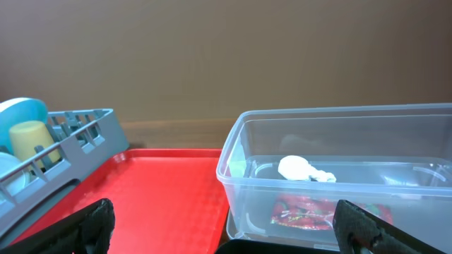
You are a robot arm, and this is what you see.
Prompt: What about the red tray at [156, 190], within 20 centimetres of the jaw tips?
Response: no

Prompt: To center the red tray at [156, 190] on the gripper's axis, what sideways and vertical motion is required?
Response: left: 12.1 centimetres / down: 20.0 centimetres

